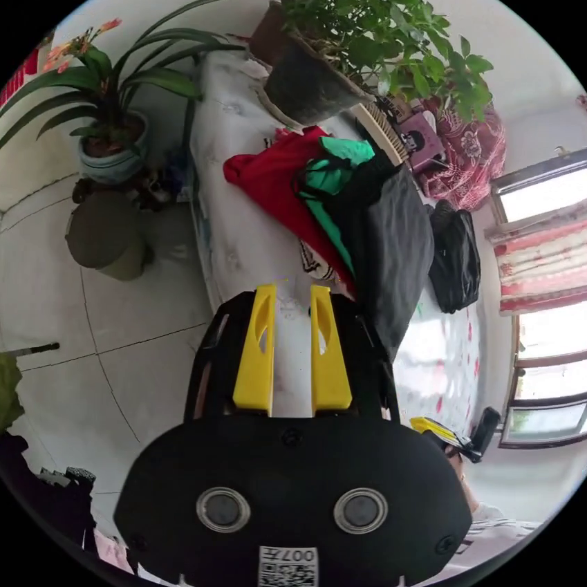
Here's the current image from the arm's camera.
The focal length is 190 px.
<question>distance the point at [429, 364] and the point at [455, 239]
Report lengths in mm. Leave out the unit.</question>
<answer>394</answer>
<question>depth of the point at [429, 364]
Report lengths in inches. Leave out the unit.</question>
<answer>18.7</answer>
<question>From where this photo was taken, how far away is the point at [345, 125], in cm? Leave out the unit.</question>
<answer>41.8</answer>
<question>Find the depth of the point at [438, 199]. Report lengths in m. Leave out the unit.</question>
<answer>0.726</answer>
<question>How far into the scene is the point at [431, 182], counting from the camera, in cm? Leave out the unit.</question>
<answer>66.3</answer>
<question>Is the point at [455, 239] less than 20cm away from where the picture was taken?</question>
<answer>No.</answer>
